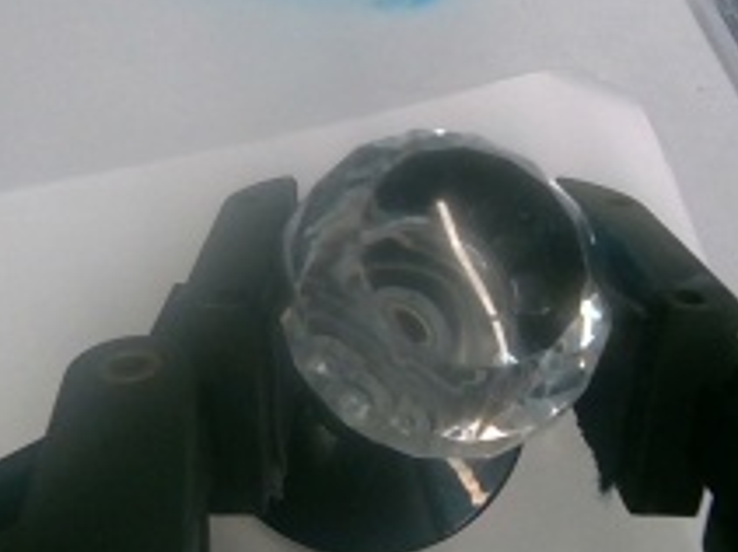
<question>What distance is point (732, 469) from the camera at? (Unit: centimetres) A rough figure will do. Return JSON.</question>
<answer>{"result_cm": 7}</answer>
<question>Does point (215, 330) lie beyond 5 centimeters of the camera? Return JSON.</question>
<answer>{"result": true}</answer>
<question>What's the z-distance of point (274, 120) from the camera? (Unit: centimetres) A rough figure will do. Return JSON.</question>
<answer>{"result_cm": 15}</answer>
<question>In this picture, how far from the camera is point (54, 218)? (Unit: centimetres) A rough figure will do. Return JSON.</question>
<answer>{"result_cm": 14}</answer>
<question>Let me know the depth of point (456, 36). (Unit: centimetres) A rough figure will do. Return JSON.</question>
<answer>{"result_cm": 16}</answer>
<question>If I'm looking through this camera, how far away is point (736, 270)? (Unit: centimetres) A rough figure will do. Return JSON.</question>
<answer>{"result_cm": 15}</answer>
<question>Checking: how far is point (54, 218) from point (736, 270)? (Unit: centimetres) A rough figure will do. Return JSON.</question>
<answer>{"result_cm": 13}</answer>
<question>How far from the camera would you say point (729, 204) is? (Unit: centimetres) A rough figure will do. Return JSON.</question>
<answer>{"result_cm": 16}</answer>
